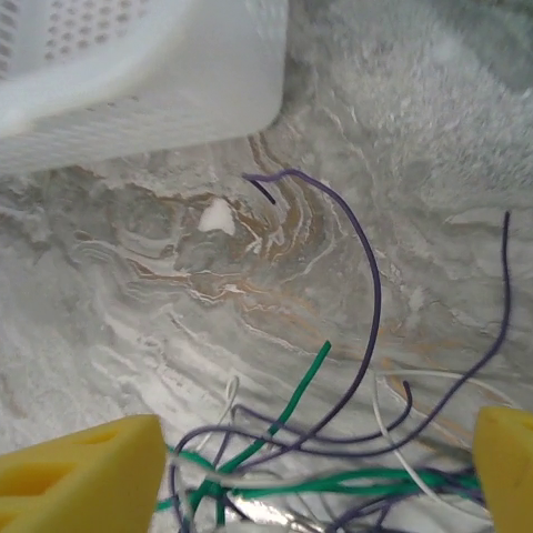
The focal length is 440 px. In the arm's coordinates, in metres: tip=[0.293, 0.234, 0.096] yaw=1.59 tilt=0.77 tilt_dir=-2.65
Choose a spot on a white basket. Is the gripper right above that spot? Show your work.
White basket: pixel (69, 82)
Where the gripper would land: (404, 402)
Offset right in the picture ≈ -0.054 m
Offset up in the picture ≈ 0.084 m
Picture right, in the arm's axes = (cos(yaw), sin(yaw)) = (cos(1.59), sin(1.59)) = (-0.019, 1.000)
Picture up, in the arm's axes = (-sin(yaw), cos(yaw)) = (-1.000, -0.019)
Move = offset right × picture right + offset up × picture up = -0.054 × (-0.019, 1.000) + 0.084 × (-1.000, -0.019) = (-0.083, -0.056) m
New position = tip + move = (0.293, 0.234) + (-0.083, -0.056) = (0.210, 0.178) m
Distance to move = √((-0.083)² + (-0.056)²) = 0.100 m
Lined up (within 0.02 m)? 0.100 ≥ 0.02, so no
